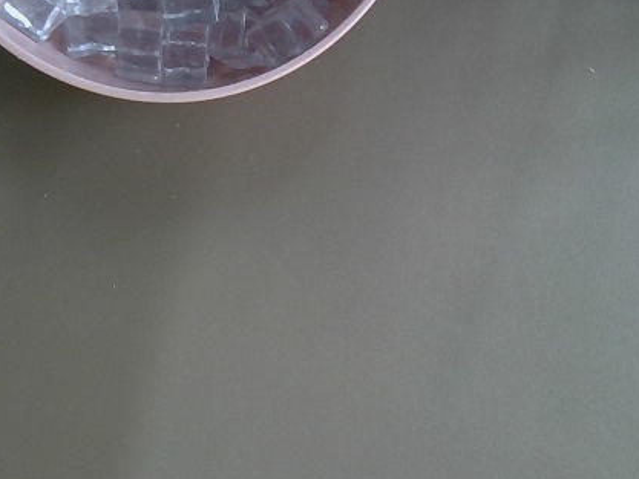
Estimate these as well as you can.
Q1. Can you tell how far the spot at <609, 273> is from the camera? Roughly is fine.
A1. 381 millimeters

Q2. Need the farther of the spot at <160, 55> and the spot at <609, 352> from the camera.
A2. the spot at <609, 352>

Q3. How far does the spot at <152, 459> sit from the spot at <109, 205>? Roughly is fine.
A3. 133 millimeters

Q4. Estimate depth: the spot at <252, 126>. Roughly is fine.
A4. 360 millimeters

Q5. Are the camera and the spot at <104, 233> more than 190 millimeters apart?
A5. yep

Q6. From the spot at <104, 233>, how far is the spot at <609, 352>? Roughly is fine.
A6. 267 millimeters

